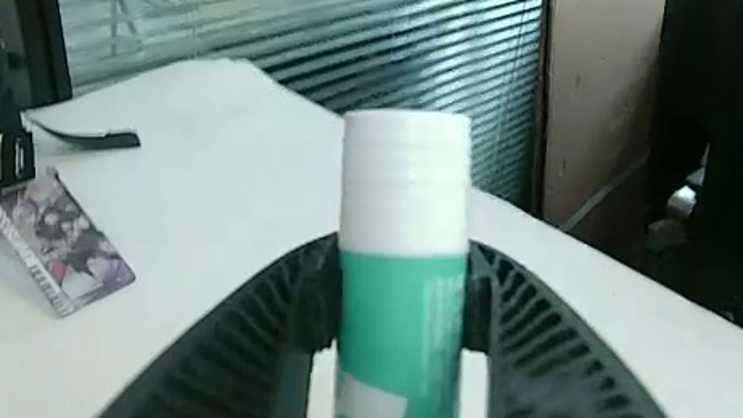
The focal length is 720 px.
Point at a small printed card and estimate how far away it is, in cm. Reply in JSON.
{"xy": [58, 241], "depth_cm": 47.7}
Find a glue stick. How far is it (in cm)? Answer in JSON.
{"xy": [402, 254], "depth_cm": 12.3}
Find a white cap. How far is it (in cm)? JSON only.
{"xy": [406, 187], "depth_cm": 12.4}
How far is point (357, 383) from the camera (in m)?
0.127
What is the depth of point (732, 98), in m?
0.622
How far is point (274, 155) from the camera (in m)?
0.622
